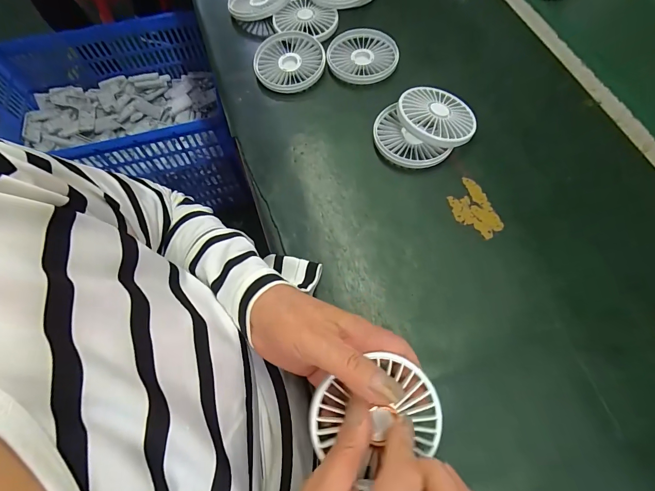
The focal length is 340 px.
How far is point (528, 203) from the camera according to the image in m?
0.353

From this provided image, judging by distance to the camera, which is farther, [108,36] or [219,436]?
[108,36]

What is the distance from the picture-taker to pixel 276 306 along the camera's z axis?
23.1 cm

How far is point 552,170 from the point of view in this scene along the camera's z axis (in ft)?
1.206

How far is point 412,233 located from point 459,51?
334mm

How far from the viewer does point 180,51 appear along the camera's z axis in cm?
102.8

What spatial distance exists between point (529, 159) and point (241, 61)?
371 mm

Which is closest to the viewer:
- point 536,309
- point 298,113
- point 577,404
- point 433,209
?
point 577,404

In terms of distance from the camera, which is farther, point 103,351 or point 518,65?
point 518,65

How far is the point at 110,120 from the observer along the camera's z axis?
1.013 metres

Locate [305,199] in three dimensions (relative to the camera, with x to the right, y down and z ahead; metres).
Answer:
(-0.024, -0.049, 0.363)

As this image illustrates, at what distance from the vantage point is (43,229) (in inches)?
7.14

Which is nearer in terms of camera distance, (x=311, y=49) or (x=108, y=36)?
(x=311, y=49)

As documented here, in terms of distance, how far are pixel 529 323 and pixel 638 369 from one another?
0.294ft

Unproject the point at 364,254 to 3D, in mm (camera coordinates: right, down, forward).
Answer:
(36, 8, 337)

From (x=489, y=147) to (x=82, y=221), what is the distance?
382 millimetres

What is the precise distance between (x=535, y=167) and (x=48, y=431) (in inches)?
17.40

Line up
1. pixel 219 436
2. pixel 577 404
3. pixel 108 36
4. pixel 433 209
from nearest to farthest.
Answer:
pixel 219 436, pixel 577 404, pixel 433 209, pixel 108 36

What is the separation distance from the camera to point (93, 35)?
37.21 inches

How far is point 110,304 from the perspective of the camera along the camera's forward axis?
19.8 centimetres

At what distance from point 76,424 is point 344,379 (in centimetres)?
13.5

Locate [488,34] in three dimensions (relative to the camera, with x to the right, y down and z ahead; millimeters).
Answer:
(231, -303, 492)

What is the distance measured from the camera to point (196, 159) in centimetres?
94.1
